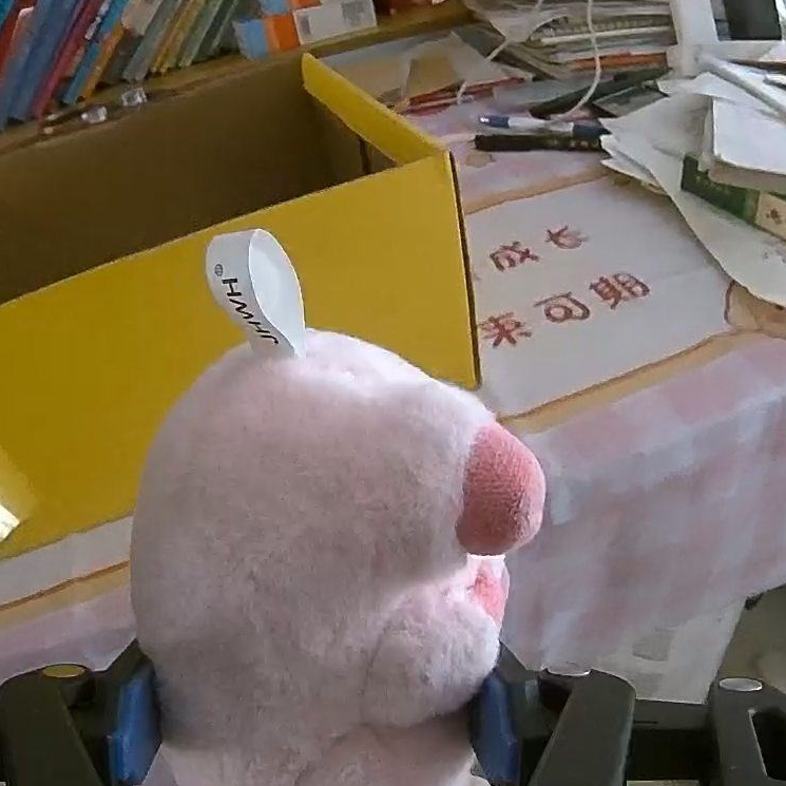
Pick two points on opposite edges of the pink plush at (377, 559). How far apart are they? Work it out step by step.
Actual size ≈ 5.5 cm
Edges: (133, 521), (509, 581)
Size in pixels = √((509 - 133)² + (581 - 521)²) = 381 px
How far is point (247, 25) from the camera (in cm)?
76.3
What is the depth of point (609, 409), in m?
0.34
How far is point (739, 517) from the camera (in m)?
0.37
